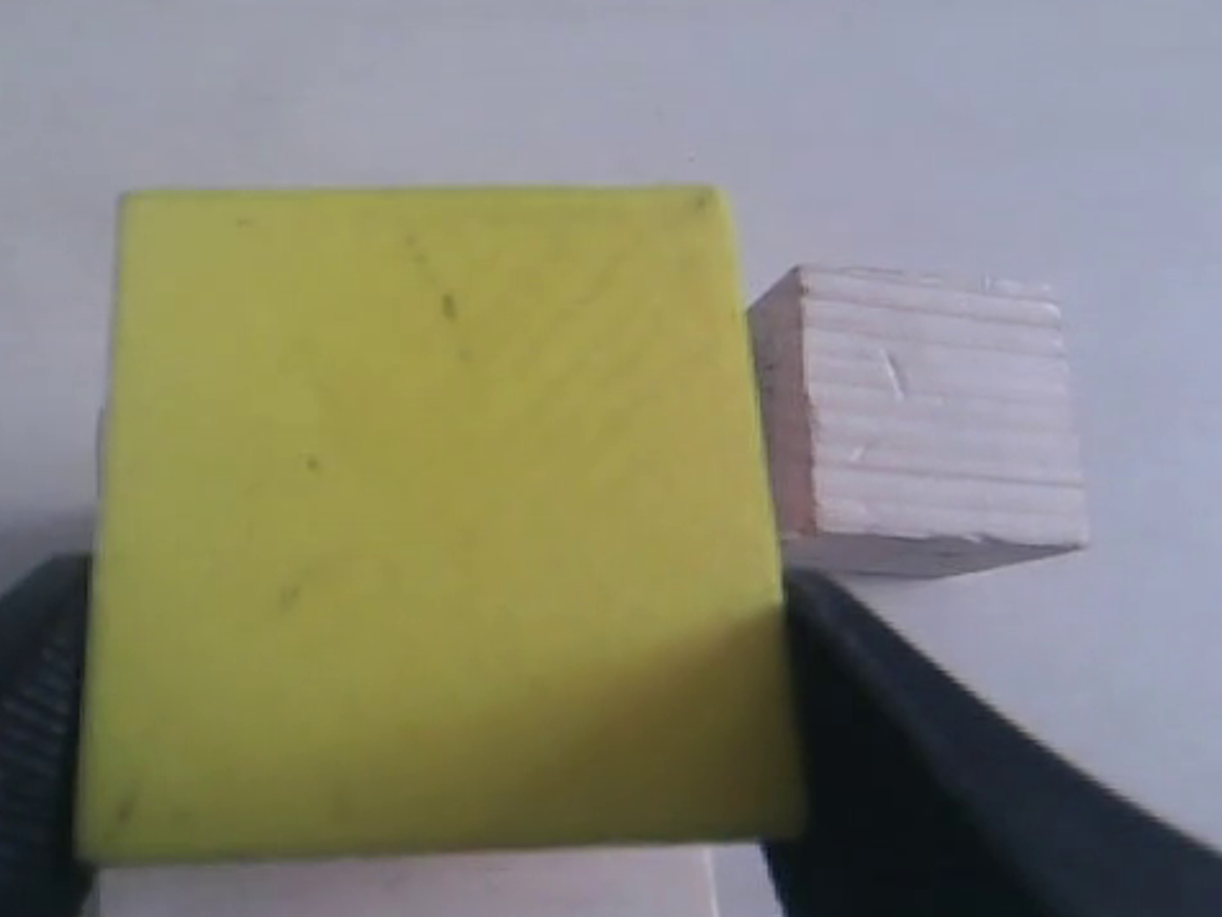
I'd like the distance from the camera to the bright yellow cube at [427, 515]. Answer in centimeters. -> 10.0 cm
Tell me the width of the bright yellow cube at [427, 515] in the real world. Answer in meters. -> 0.053 m
